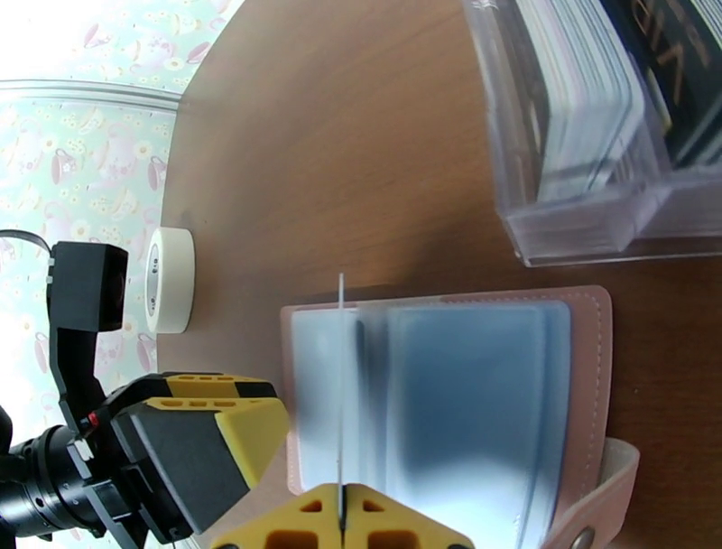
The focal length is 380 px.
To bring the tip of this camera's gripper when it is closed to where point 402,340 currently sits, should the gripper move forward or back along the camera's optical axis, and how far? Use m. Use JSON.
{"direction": "forward", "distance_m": 0.043}

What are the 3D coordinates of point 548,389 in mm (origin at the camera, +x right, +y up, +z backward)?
(54, -25, -93)

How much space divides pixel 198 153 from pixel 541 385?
0.422 meters

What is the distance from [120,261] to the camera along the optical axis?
161 millimetres

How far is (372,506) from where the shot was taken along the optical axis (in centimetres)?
7.7

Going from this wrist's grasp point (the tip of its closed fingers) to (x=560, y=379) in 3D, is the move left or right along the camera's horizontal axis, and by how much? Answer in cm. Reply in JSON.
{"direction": "right", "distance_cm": 5.4}

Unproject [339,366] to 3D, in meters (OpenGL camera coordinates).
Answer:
(-0.006, -0.028, -0.162)

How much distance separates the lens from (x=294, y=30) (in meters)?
0.229

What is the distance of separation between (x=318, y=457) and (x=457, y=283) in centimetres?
10.7

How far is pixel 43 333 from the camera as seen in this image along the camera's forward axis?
0.452m

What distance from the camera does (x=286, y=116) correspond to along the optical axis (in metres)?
0.225

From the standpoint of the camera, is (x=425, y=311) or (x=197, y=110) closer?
(x=425, y=311)

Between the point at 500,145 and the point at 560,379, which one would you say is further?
the point at 500,145

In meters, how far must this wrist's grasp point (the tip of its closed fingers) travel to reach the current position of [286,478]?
0.147

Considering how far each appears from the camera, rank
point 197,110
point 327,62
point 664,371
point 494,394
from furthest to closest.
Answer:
point 197,110 > point 327,62 > point 494,394 > point 664,371

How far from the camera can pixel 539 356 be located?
9.5 centimetres

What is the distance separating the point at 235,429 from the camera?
0.138 metres

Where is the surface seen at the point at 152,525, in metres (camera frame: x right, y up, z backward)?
(-0.087, -0.097, -0.123)

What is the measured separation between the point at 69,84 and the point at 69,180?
189 millimetres

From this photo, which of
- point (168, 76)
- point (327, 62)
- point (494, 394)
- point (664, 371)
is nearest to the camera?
point (664, 371)

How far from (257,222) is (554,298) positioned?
200 millimetres

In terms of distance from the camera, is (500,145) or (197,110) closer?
(500,145)

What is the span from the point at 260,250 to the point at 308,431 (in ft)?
0.398

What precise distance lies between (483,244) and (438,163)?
0.121ft

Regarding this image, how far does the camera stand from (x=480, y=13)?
11.1 centimetres

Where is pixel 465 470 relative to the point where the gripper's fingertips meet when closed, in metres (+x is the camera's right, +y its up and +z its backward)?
(0.034, -0.006, -0.021)

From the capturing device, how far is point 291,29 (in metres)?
0.234
